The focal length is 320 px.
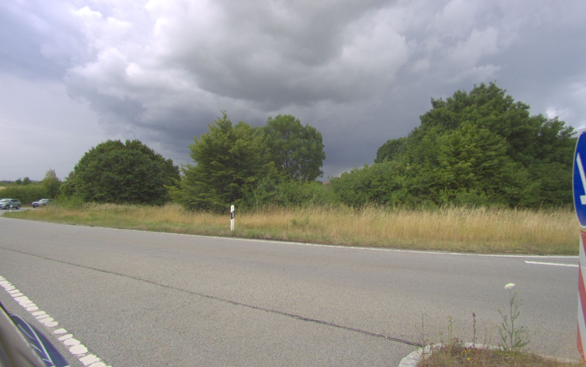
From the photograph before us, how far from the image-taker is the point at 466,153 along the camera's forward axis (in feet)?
69.9

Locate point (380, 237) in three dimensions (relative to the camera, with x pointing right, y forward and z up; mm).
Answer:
(3057, 11152, -1824)

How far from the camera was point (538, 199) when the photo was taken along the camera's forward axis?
20403mm

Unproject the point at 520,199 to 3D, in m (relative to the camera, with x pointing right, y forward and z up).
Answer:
(14.72, 20.68, -0.99)

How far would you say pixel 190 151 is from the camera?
2094 centimetres

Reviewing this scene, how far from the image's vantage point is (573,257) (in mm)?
7320

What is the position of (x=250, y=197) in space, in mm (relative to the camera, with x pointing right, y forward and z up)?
(-2609, 19463, -824)

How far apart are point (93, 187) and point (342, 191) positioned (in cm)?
2506

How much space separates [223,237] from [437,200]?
15.3 metres

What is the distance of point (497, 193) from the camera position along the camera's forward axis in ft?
70.1

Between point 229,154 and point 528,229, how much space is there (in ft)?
52.0

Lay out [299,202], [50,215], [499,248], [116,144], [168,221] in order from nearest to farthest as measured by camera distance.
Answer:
[499,248]
[168,221]
[299,202]
[50,215]
[116,144]

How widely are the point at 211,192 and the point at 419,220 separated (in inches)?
500

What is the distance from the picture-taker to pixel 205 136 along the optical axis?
18.9 m

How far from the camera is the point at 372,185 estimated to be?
2078cm

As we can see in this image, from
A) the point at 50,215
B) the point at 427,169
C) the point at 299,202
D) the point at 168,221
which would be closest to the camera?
the point at 168,221

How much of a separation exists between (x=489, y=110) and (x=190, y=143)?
22235mm

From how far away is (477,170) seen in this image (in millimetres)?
21582

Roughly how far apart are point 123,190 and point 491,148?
31.8 meters

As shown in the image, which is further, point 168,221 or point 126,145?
point 126,145

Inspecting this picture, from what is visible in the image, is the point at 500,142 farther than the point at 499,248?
Yes

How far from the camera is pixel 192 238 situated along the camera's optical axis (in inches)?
424

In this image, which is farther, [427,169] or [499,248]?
[427,169]
